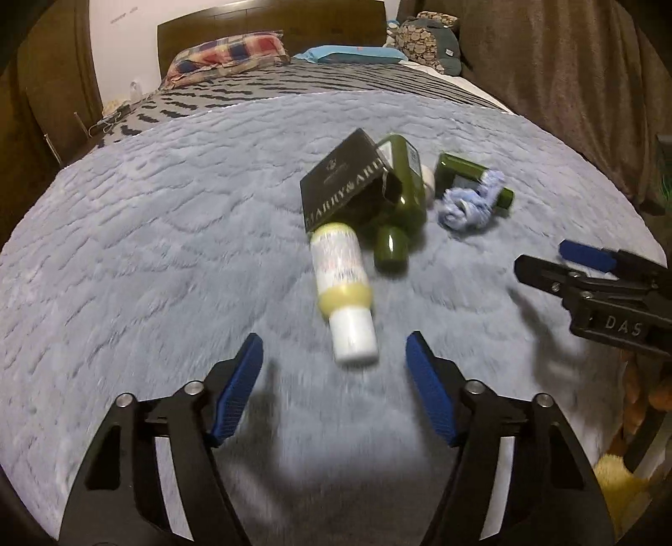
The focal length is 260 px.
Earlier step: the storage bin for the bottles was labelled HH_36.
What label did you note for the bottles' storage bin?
HH_36

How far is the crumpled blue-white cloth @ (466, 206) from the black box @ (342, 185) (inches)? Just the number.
3.8

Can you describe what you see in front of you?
I see a bed or similar soft surface covered with a textured grey-blue blanket, with a small group of green bottles, a dark box, a white and yellow bottle and a crumpled bluish item on it. My black gripper jaws with blue pads are in the foreground, and another similar gripper reaches in from the right with a hand near it. Pillows, a wooden headboard and brown curtains are in the background.

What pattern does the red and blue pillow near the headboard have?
A plaid pattern

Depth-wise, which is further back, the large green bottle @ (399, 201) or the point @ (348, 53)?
point @ (348, 53)

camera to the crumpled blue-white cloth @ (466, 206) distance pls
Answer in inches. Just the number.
7.0

